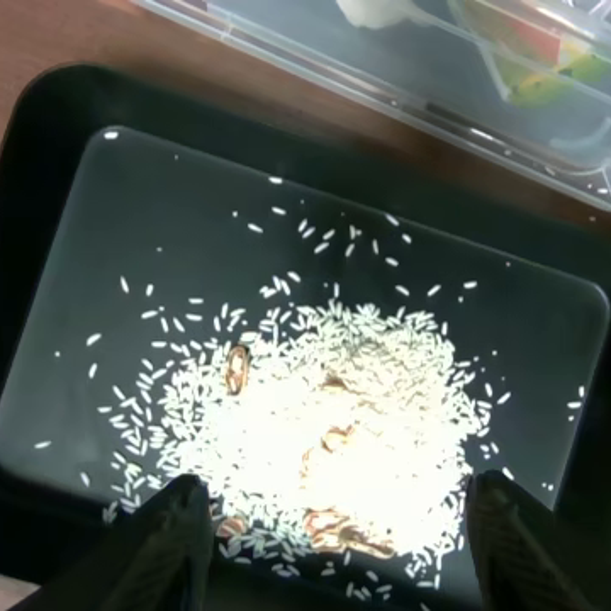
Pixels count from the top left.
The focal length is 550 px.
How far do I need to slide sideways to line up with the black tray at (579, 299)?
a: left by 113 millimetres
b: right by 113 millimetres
b
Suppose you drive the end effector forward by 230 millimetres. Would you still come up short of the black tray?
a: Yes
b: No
b
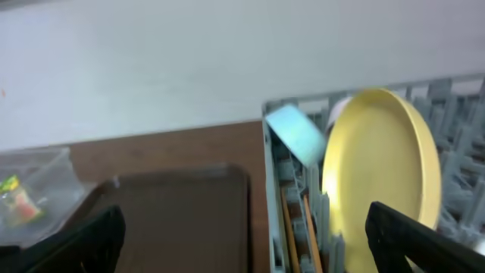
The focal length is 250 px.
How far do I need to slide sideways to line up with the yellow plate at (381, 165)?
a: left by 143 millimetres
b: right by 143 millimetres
b
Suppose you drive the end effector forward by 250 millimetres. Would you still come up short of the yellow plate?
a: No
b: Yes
a
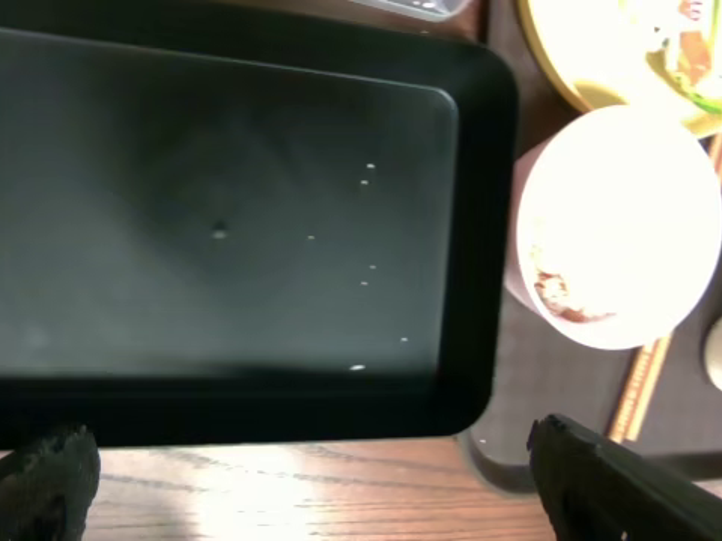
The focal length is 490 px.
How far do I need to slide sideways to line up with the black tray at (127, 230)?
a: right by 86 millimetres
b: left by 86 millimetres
b
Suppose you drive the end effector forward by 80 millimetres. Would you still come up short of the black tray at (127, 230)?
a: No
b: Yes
b
